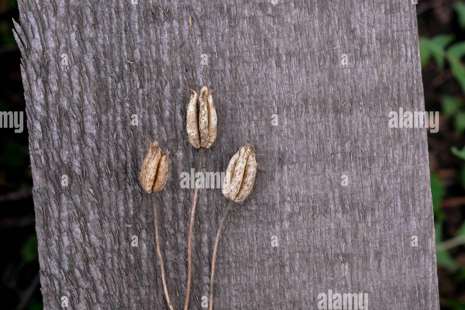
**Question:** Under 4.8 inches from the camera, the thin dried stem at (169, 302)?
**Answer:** No

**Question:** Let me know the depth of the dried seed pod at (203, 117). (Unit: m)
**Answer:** 0.211 meters

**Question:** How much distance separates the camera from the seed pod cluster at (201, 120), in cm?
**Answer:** 21.1 centimeters

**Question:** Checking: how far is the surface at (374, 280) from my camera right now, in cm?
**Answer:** 22.3 centimeters

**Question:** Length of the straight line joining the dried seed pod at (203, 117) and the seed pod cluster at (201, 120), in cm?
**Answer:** 0.1 centimeters

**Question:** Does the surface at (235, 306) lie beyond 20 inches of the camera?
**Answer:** No

